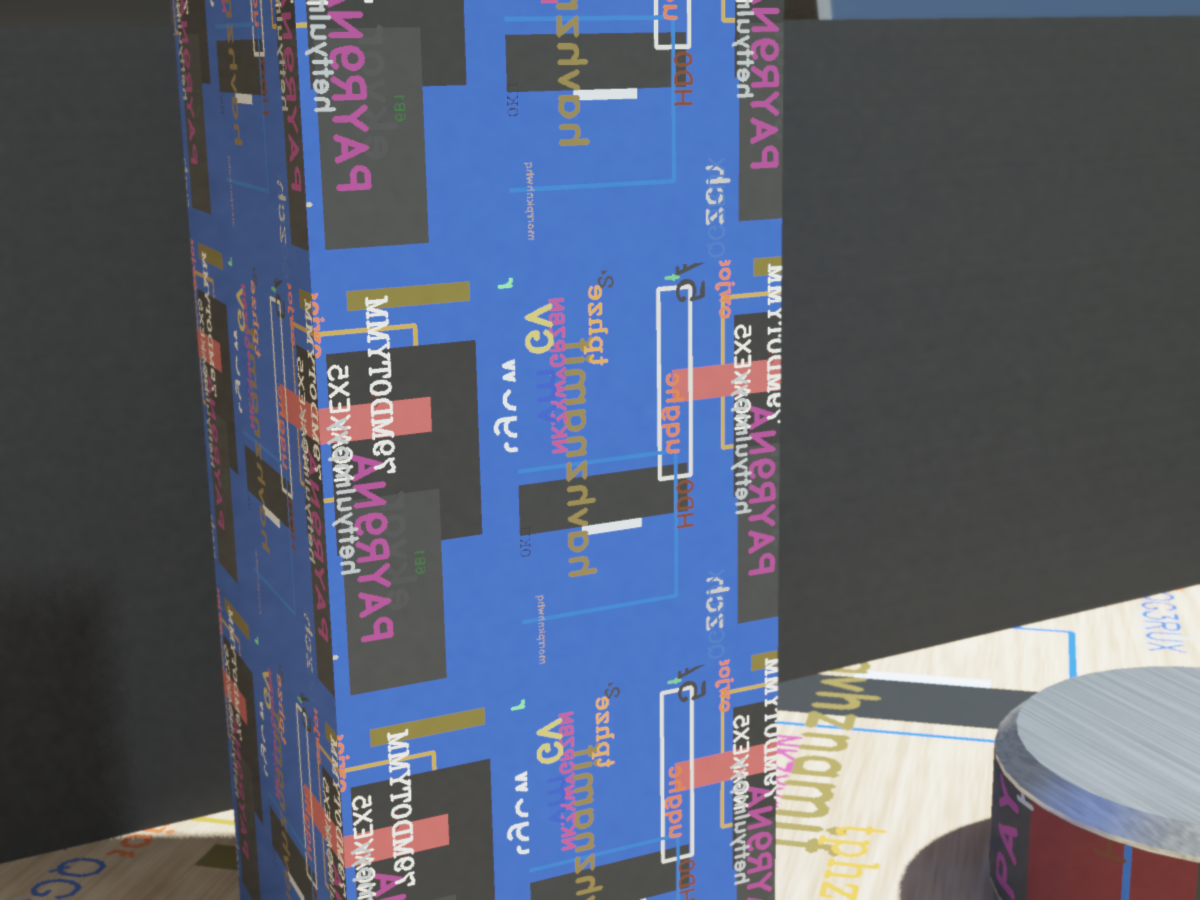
The estimated depth of the point at [312, 857] from the camera is 26.6 centimetres.
The point at [254, 628] and the point at [8, 479] are 8.1 centimetres apart.
Between the point at [643, 216] and the point at [8, 479], the greater distance from the camera belongs to the point at [8, 479].
A string stretched from the point at [532, 293] to the point at [643, 216] would measure 2.1 centimetres.
For the point at [532, 293] versus the point at [1171, 99], closer to the camera is the point at [532, 293].
The distance from the camera to the point at [254, 628] is 28.5 centimetres.
